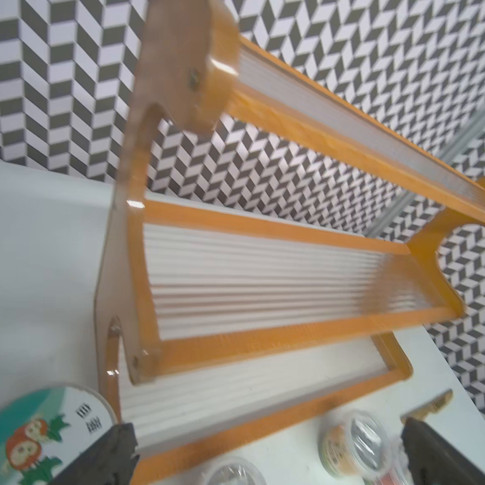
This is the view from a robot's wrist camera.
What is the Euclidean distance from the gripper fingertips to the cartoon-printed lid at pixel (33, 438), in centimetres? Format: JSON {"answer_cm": 17.2}
